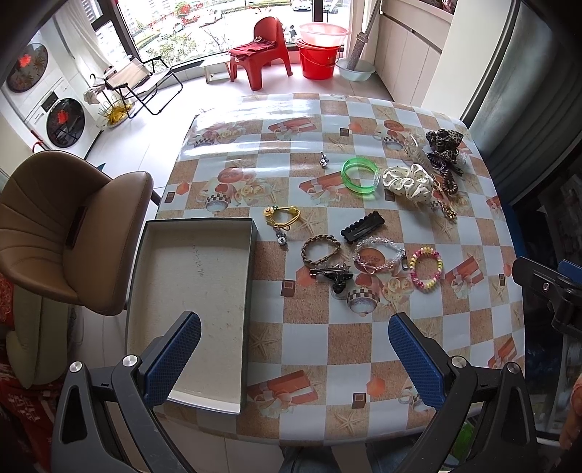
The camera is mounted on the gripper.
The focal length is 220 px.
<question>the tabletop at <226, 153> or the spot at pixel <447, 244> nearer to camera</question>
<answer>the spot at pixel <447, 244></answer>
<question>Need depth of the spot at pixel <147, 325> from the camera.</question>
<answer>approx. 0.316 meters</answer>
<question>What is the distance between the camera and the spot at pixel <284, 331>?</question>
<answer>approx. 0.316 meters</answer>
<question>Depth to the spot at pixel <244, 392>, please.</question>
<answer>approx. 0.271 meters</answer>
<question>which is deeper the spot at pixel <169, 77> or the spot at pixel <414, 269></question>
<answer>the spot at pixel <169, 77></answer>
<question>Can you tell how far the spot at pixel <419, 354> is from the camera?</question>
<answer>approx. 0.077 meters</answer>
<question>Please determine how far apart the spot at pixel <414, 269> and the tabletop at <226, 153> are.</question>
<answer>approx. 0.434 meters</answer>
<question>Next, the distance between the spot at pixel <419, 354> and the spot at pixel <147, 325>.</question>
<answer>approx. 0.401 meters</answer>
